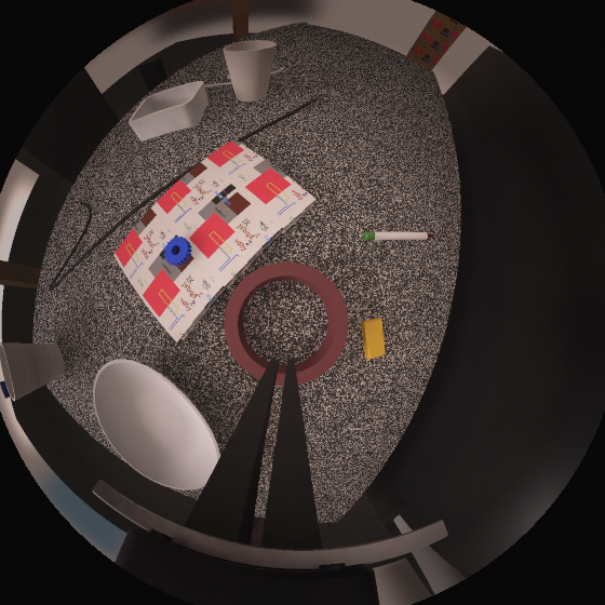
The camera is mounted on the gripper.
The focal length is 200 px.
> How much is the distance from the spot at pixel (492, 321) to the gear located at (173, 250) in inches? No need to be exact.
About 16 inches.
> At what distance from the camera does the gear located at (173, 250) appear in inches? No need to be exact.
About 6 inches.
> The block located at (373, 338) is how far from the bowl located at (155, 425) in inches? No need to be exact.
About 10 inches.
> how far is the cup located at (253, 86) from the pen located at (395, 236) in real life
Give it in inches. No need to be exact.
About 11 inches.
